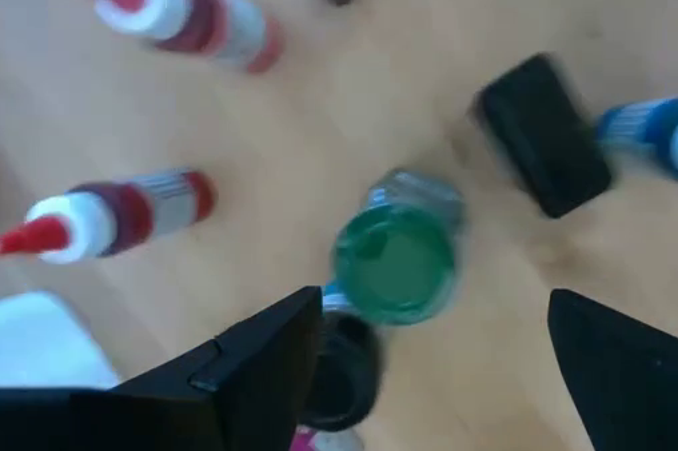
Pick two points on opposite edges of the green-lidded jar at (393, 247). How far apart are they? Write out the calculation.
Actual span ≈ 4.3 cm
Endpoints: (336, 238), (457, 258)
Span in the image = √((457 − 336)² + (258 − 238)²) = 123 px
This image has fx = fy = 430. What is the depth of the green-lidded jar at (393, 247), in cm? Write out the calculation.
Depth = focal length × actual span ÷ span in the image = 430 × 4.3 ÷ 123 = 15.0 cm
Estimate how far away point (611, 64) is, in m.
0.22
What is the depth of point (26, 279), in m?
0.29
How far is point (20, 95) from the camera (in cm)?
26.6
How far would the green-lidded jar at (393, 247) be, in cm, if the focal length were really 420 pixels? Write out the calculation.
Depth = focal length × actual span ÷ span in the image = 420 × 4.3 ÷ 123 = 14.7 cm
